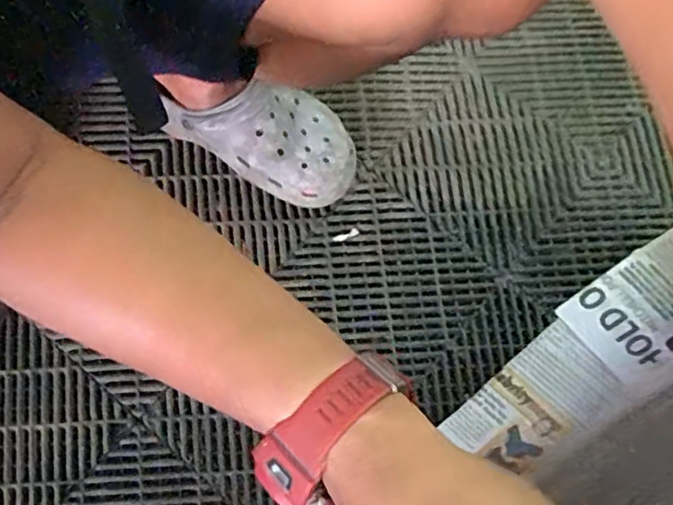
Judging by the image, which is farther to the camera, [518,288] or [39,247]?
[518,288]

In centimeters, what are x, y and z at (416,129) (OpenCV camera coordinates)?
(8.8, -14.4, 82.5)

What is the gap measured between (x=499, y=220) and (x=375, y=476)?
0.619m

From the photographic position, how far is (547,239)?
80.4cm

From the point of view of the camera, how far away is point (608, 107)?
0.892 m

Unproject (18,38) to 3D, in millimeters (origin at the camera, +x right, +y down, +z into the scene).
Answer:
(-196, -131, 365)

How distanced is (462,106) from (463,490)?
2.295 ft

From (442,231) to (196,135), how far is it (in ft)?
1.018

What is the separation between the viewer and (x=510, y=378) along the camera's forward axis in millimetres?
507

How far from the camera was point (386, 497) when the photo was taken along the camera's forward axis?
21.4 cm

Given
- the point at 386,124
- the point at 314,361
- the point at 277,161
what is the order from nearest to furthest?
the point at 314,361 → the point at 277,161 → the point at 386,124

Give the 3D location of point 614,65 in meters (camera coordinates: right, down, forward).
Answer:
(0.334, -0.224, 0.916)

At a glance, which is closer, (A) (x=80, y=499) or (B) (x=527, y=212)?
(A) (x=80, y=499)

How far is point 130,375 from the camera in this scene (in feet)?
2.023

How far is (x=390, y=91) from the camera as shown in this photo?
83.3 cm

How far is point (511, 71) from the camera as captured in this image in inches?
34.76

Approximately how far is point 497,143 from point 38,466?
2.197ft

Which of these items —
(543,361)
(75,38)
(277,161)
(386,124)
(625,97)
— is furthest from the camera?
(625,97)

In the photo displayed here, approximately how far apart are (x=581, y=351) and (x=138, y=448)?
0.414 m

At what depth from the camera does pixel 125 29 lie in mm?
403

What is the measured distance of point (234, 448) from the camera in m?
0.612

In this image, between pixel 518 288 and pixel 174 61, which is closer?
pixel 174 61

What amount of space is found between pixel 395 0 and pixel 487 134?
49.6cm
